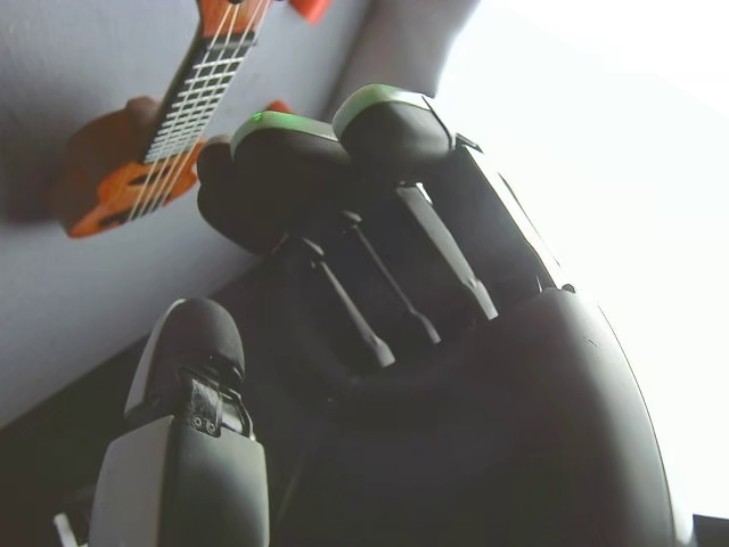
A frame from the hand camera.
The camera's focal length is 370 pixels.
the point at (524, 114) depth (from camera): 0.421 m.
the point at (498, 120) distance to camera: 0.441 m.
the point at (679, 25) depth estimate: 0.311 m.
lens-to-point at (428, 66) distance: 0.402 m.
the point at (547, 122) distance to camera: 0.414 m.
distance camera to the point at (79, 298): 0.412 m.
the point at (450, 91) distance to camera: 0.448 m.
